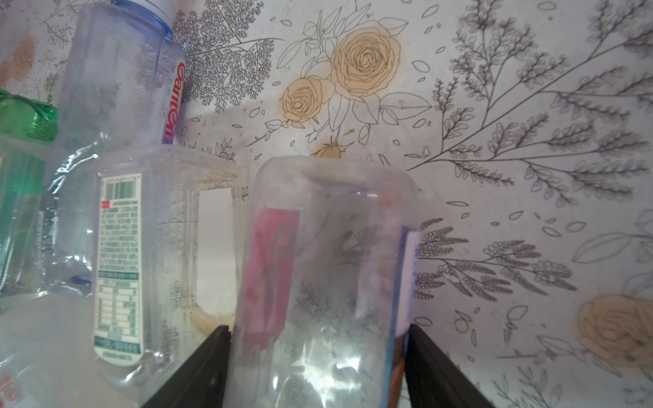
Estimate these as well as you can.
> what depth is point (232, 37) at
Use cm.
about 16.5 cm
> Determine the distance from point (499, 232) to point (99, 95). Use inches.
about 8.7 in
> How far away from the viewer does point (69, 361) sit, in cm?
about 13.4 cm
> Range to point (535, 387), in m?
about 0.107 m
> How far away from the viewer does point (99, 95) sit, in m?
about 0.132 m
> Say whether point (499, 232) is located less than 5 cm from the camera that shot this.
no
